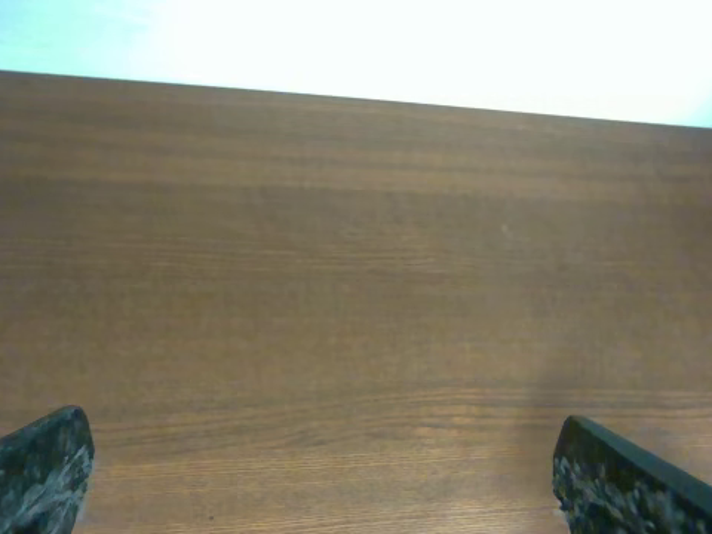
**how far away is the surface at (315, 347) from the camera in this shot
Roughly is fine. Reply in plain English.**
The distance from the camera to the surface at (315, 347) is 46 cm.

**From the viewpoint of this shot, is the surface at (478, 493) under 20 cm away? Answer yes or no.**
No

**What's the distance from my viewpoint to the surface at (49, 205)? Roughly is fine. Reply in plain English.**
The distance from the camera to the surface at (49, 205) is 47 cm.

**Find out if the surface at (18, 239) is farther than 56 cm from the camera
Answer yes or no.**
No

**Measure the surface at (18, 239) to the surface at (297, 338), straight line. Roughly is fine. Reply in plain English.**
The straight-line distance between the surface at (18, 239) and the surface at (297, 338) is 28 cm.

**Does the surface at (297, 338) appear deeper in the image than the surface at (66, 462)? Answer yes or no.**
Yes

